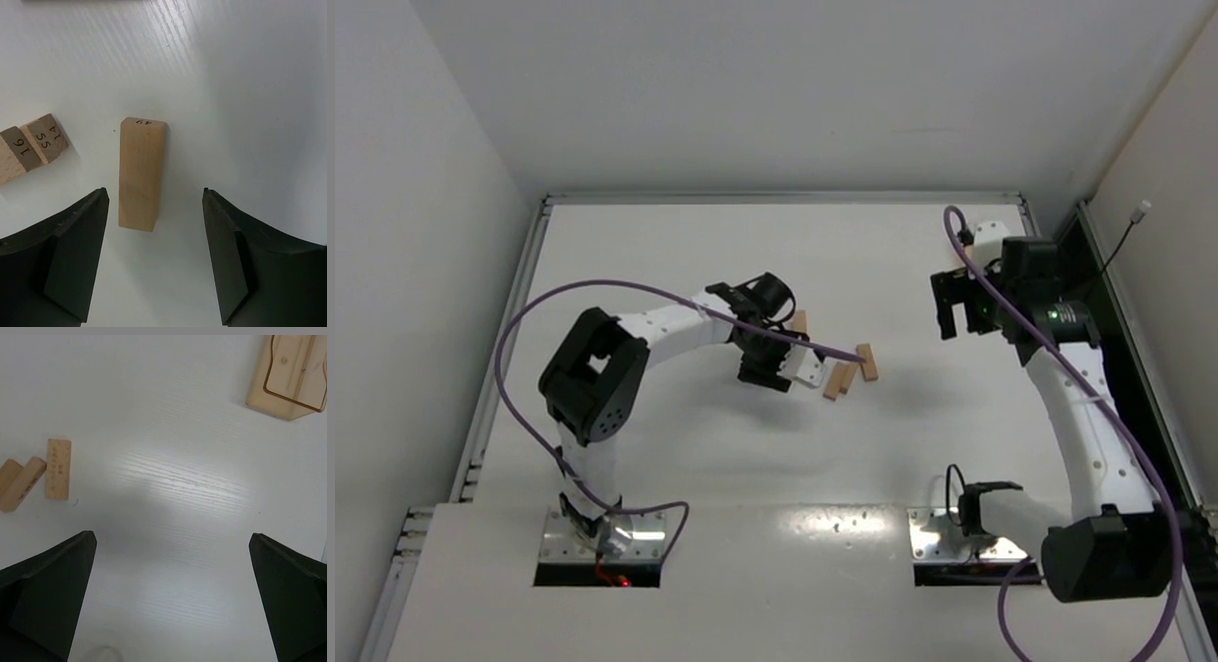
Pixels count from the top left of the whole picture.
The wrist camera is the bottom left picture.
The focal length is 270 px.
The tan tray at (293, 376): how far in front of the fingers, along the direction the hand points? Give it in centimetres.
29.3
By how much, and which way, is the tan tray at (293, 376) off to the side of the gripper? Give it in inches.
6.7 right
